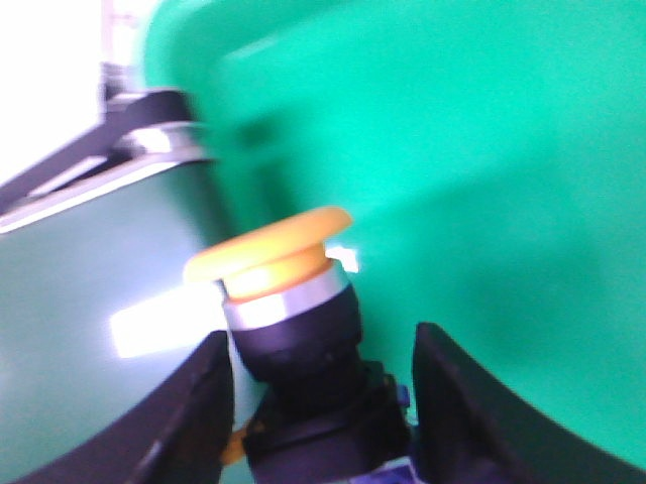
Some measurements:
[request] Could you estimate how far point (x=27, y=258) is from the camera in millimeters? Answer in JSON.
[reply] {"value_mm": 172}
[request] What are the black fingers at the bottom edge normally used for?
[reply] They are used for gripping and holding objects.
[request] In this picture, how far from the camera is the button at (x=271, y=253) in millimeters? Answer in JSON.
[reply] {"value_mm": 98}
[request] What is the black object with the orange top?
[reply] It looks like an industrial push button with a silver ring.
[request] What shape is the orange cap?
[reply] Round
[request] What is the depth value of the bright green bin at (x=464, y=151) in millimeters? Answer in JSON.
[reply] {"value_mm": 214}
